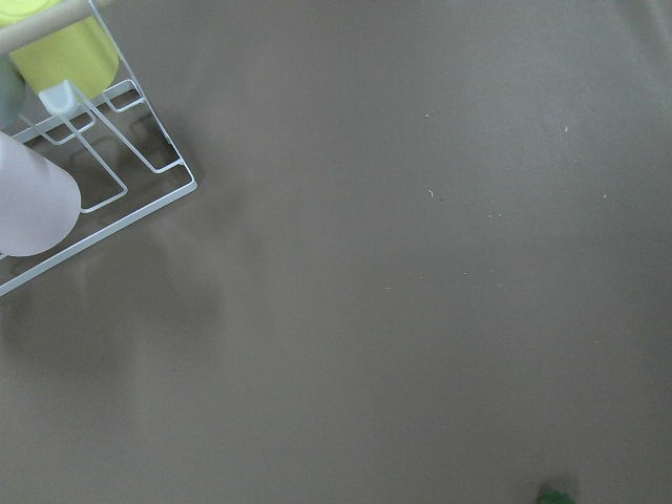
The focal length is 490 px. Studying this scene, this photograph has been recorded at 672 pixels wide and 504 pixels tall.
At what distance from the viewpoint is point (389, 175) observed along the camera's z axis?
1.568 feet

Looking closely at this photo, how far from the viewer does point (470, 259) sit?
458 mm

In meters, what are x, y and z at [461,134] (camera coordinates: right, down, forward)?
(0.127, -0.122, 0.496)

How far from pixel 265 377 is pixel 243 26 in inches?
14.29

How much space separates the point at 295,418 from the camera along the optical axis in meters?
0.408

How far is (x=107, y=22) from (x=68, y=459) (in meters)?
0.424

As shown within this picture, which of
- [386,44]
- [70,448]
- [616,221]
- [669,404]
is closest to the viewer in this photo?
[70,448]

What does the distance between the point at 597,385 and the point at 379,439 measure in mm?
200

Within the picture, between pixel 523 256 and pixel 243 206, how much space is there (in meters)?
0.269

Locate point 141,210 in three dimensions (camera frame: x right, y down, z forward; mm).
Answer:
(-175, -40, 439)

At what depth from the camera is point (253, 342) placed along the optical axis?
0.423 metres

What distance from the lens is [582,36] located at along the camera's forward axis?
1.780ft

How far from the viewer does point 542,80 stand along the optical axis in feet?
1.713

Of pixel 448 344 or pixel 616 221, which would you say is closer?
pixel 448 344

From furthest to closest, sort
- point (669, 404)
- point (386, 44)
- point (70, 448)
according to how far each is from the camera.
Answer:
point (386, 44)
point (669, 404)
point (70, 448)

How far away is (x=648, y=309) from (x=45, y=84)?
1.807 feet

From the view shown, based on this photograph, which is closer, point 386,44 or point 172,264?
point 172,264

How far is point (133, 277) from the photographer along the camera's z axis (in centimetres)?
43.3

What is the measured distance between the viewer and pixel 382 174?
47.8cm

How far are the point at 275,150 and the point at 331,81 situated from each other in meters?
0.098

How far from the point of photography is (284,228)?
455 millimetres

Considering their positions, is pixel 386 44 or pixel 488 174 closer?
pixel 488 174

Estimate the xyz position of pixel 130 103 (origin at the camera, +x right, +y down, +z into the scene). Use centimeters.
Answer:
(-20.0, -14.7, 47.4)
